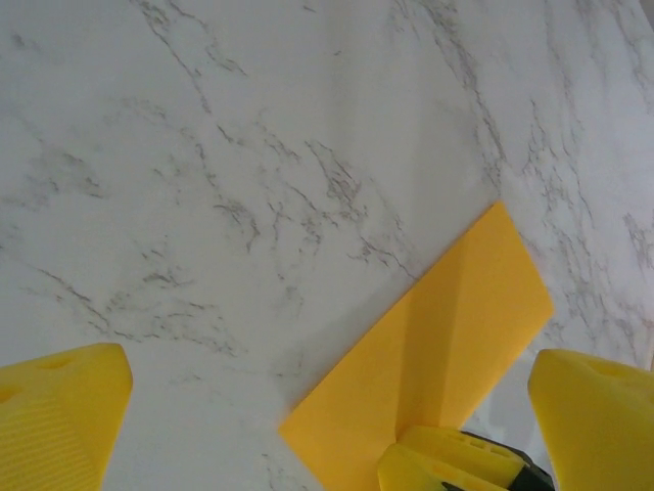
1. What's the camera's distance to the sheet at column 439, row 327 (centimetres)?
24.2 cm
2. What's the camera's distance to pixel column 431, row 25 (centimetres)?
23.6 cm
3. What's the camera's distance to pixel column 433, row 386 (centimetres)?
24.0 cm
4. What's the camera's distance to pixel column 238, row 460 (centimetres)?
18.2 cm
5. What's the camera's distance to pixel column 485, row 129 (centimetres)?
26.0 cm
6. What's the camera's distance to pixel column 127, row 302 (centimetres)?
15.9 cm
